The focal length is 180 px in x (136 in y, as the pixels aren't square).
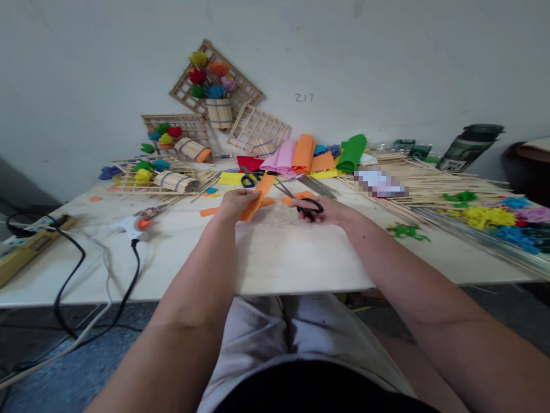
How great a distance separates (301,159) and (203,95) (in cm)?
41.0

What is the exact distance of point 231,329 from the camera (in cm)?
34.2

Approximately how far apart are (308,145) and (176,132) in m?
0.468

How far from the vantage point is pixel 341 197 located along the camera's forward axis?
1.574 feet

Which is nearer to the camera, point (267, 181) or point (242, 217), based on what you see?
point (242, 217)

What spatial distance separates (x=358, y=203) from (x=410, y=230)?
5.16 inches

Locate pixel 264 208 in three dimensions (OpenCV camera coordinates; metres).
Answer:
(-0.026, 0.008, 0.448)

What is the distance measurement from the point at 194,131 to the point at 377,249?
76.5 centimetres

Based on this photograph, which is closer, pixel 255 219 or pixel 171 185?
pixel 255 219

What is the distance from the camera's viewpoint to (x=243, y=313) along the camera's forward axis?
0.371 meters

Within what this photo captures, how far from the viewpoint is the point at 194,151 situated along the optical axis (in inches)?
26.05

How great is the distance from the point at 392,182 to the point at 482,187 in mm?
252

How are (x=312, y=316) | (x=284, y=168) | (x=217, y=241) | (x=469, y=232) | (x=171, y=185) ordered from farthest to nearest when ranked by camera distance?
(x=284, y=168)
(x=171, y=185)
(x=312, y=316)
(x=469, y=232)
(x=217, y=241)

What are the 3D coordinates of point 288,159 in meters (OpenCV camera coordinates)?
(0.046, -0.216, 0.613)

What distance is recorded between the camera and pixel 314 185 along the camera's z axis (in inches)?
21.03

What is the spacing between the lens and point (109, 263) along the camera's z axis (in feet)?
1.051

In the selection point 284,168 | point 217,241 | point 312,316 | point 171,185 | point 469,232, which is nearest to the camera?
point 217,241

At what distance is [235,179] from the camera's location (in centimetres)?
57.3

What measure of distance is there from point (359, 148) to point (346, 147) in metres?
0.045

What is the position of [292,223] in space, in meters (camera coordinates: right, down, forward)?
(0.039, 0.050, 0.399)

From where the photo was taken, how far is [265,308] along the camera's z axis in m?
0.398

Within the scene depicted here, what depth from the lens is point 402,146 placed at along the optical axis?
0.717 meters

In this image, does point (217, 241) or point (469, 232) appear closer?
point (217, 241)
